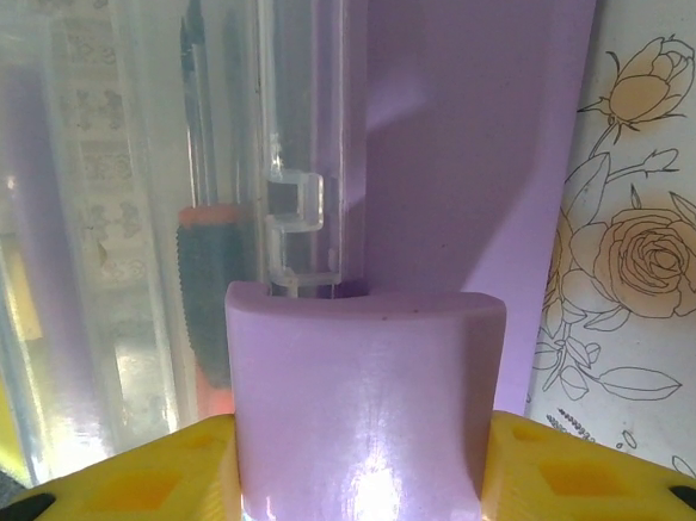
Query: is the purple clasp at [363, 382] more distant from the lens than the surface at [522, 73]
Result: No
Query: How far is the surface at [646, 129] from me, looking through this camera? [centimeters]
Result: Approx. 10.3 cm
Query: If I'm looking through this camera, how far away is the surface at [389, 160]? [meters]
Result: Approx. 0.100 m
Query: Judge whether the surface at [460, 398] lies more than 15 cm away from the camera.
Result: No
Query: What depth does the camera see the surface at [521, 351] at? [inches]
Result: Approx. 5.3 in
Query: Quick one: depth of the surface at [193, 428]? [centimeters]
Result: Approx. 8.4 cm
